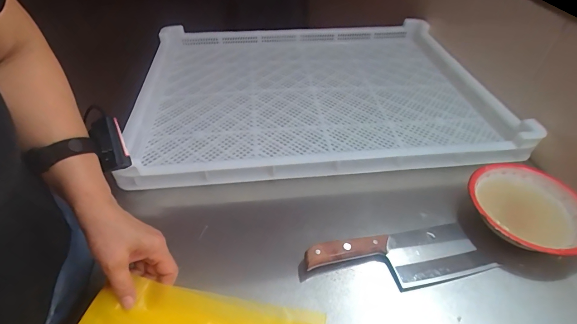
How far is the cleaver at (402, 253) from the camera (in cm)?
46.6
